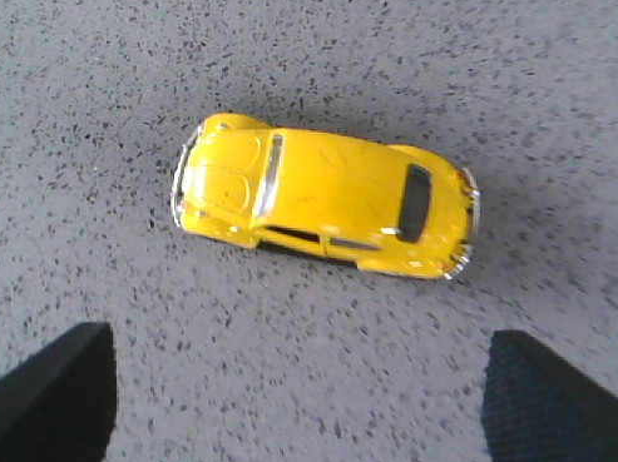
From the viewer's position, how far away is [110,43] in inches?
10.25

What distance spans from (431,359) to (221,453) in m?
0.084

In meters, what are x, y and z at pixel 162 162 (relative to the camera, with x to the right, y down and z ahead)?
(-0.059, -0.028, 0.249)

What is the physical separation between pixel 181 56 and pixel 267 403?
0.144 meters

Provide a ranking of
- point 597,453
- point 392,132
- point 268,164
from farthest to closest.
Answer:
1. point 392,132
2. point 268,164
3. point 597,453

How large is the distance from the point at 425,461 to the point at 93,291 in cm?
14.0

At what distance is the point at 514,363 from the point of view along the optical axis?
0.338ft

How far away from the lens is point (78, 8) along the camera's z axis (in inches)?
10.42

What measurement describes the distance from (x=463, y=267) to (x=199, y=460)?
12.0cm

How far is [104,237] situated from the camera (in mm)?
246

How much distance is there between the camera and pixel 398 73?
0.807ft

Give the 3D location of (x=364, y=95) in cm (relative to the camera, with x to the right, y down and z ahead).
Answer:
(2.2, -5.4, 24.6)

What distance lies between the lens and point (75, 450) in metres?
0.097

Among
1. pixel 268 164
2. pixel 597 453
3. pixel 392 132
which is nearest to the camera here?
pixel 597 453

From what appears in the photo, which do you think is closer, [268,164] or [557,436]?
[557,436]

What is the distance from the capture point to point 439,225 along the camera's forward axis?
211mm

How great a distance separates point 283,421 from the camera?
0.747ft

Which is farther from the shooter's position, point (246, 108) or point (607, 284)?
point (246, 108)

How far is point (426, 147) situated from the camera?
24.0 cm

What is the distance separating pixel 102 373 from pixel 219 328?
0.429ft

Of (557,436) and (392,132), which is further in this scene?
(392,132)

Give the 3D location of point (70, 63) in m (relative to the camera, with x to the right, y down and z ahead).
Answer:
(-0.101, -0.071, 0.260)

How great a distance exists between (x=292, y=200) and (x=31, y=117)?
0.128 metres
